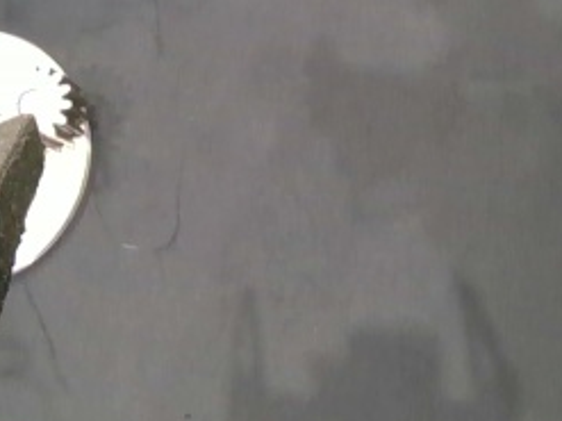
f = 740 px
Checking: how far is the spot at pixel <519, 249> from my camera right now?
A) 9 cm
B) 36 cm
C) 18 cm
B) 36 cm
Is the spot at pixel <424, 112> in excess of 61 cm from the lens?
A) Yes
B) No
B) No
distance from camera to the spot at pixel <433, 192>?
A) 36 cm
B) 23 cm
A) 36 cm
